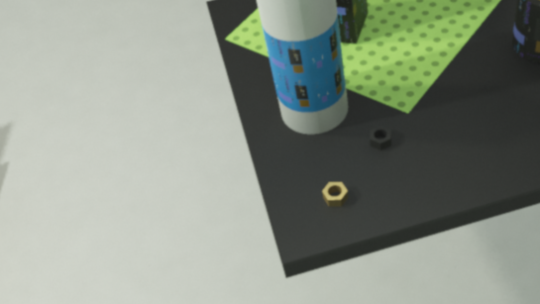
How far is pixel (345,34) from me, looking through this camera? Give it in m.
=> It's 1.01 meters away.
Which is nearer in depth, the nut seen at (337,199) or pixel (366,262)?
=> It's the nut seen at (337,199).
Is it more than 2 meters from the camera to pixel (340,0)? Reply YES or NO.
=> NO
